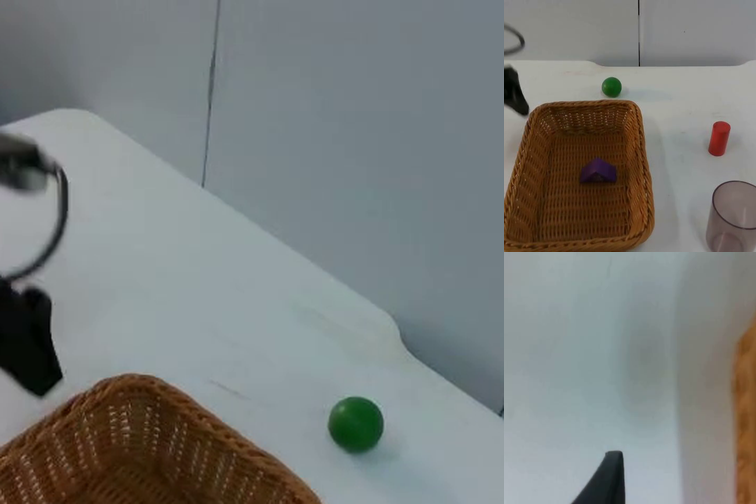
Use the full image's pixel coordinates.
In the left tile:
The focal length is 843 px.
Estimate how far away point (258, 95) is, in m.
0.818
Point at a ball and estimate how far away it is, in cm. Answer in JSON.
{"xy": [354, 424], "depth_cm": 66.8}
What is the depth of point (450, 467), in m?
0.693
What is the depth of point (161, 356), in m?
0.734
